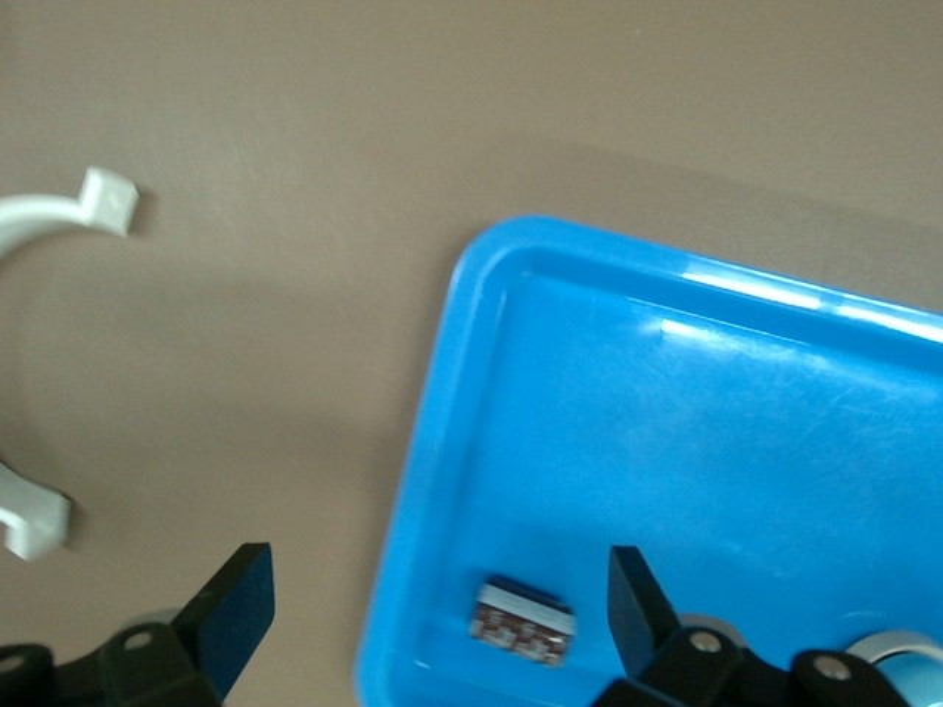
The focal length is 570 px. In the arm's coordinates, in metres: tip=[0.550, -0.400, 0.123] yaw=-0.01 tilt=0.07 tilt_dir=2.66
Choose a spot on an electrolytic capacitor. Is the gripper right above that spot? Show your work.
Electrolytic capacitor: at (525, 619)
Spot straight below the gripper: (471, 467)
Gap right in the image ~ 0.026 m
Gap up in the image ~ -0.067 m
Image right, in the arm's axes = (cos(yaw), sin(yaw)) = (cos(-0.01), sin(-0.01)) = (1.000, -0.010)
Image up, in the arm's axes = (-sin(yaw), cos(yaw)) = (0.010, 1.000)
Move = gap right * image right + gap up * image up = 0.026 * (1.000, -0.010) + (-0.067) * (0.010, 1.000) = (0.025, -0.067) m
New position = tip + move = (0.550, -0.400) + (0.025, -0.067) = (0.575, -0.467) m
Length of the move = sqrt(0.025**2 + (-0.067)**2) = 0.072 m
Lined up (within 0.02 m)? 0.072 >= 0.02, so no
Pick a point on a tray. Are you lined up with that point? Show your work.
Tray: at (707, 442)
Spot straight below the gripper: (471, 467)
Gap right in the image ~ 0.118 m
Gap up in the image ~ 0.012 m
Image right, in the arm's axes = (cos(yaw), sin(yaw)) = (cos(-0.01), sin(-0.01)) = (1.000, -0.010)
Image up, in the arm's axes = (-sin(yaw), cos(yaw)) = (0.010, 1.000)
Move = gap right * image right + gap up * image up = 0.118 * (1.000, -0.010) + 0.012 * (0.010, 1.000) = (0.118, 0.011) m
New position = tip + move = (0.550, -0.400) + (0.118, 0.011) = (0.668, -0.389) m
Length of the move = sqrt(0.118**2 + 0.011**2) = 0.119 m
Lined up (within 0.02 m)? 0.119 >= 0.02, so no
